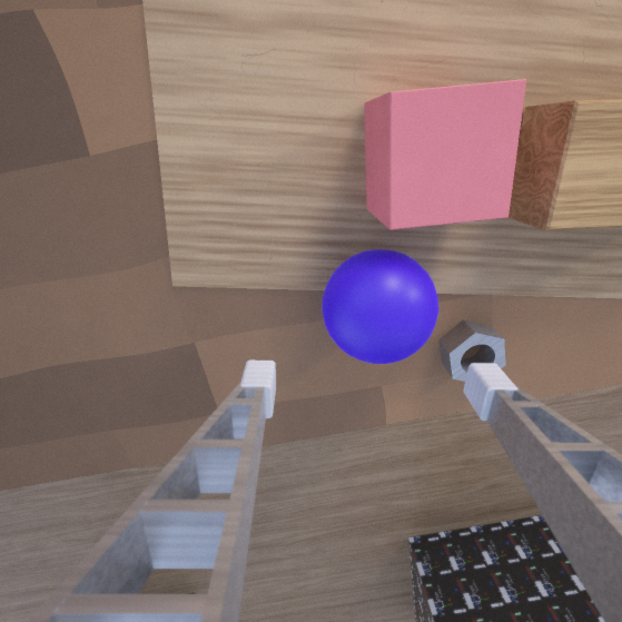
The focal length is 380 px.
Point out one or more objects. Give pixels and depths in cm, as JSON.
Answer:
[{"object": "nut", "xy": [465, 339], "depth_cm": 21.6}, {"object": "block", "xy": [442, 154], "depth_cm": 14.2}, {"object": "ball", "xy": [379, 306], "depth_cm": 16.1}]

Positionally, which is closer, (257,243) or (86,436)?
(257,243)

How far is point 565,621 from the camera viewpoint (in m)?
1.07

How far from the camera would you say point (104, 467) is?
0.26 m

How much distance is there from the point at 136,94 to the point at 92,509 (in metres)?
1.41

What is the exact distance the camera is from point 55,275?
0.664 feet

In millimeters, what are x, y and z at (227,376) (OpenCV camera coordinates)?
(-52, 41, 236)

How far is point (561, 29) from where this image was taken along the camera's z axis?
0.556 ft

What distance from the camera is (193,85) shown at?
17.0cm

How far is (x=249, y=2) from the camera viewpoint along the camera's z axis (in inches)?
6.24

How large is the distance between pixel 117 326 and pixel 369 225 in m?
0.15

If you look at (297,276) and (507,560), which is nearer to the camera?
(297,276)

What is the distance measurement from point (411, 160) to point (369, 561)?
161.2cm

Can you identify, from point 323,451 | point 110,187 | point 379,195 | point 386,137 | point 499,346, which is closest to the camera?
point 386,137

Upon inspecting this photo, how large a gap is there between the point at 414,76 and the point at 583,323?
0.588ft

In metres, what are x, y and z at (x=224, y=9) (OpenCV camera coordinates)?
(-0.036, -0.126, 0.159)

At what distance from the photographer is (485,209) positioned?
5.98 inches

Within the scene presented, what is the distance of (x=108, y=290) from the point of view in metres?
0.21
